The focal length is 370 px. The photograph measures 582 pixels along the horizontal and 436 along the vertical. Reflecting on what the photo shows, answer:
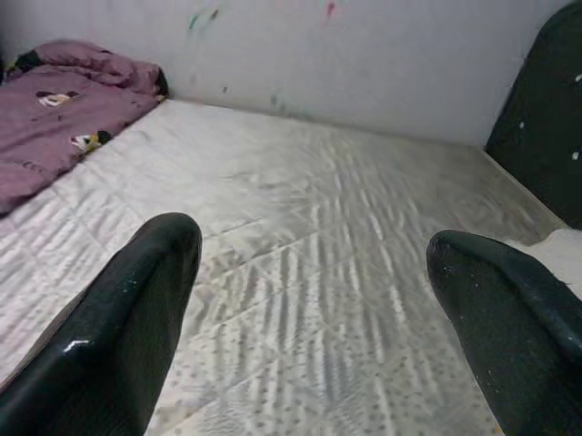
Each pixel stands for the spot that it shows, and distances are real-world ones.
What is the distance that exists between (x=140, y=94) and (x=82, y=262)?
0.81 metres

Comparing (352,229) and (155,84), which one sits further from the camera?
(155,84)

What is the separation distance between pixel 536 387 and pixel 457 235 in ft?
0.12

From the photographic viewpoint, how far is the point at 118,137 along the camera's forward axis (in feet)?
3.40

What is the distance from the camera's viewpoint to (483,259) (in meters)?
0.08

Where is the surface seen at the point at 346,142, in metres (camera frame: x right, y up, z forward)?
(0.184, 0.267, 1.293)

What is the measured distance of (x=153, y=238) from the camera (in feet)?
0.27

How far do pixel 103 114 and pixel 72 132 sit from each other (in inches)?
5.57

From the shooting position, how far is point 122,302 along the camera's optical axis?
63 millimetres

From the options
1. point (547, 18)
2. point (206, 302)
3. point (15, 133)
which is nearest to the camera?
point (206, 302)

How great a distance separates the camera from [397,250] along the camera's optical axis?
2.616 feet

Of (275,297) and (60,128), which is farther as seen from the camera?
(60,128)

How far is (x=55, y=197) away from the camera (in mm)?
761

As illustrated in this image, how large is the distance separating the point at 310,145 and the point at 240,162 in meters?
0.28

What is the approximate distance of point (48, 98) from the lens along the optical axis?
1.11m

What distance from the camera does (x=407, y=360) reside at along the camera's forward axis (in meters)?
0.56

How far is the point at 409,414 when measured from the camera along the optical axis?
48.4cm

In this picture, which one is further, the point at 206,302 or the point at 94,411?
the point at 206,302

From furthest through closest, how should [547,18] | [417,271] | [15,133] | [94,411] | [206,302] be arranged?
[547,18]
[15,133]
[417,271]
[206,302]
[94,411]

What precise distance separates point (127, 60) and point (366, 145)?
34.82 inches

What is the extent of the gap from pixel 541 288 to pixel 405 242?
0.79 m

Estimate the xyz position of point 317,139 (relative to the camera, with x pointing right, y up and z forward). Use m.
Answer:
(0.084, 0.273, 1.276)

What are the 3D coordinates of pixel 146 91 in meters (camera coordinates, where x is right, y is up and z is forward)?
(-0.501, 0.434, 1.252)
